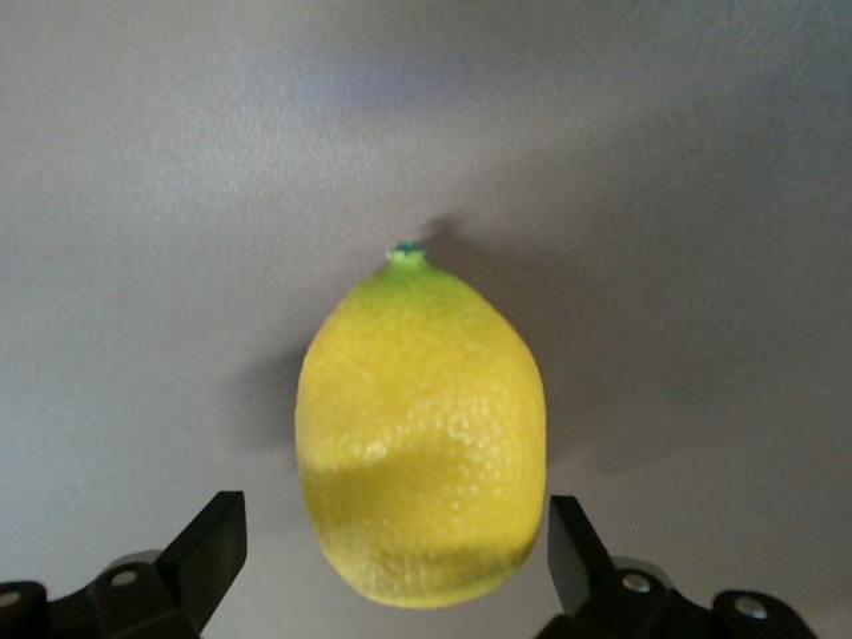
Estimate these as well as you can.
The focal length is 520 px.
**Report fingertip-to-lemon range. Write numbers in words.**
seven centimetres

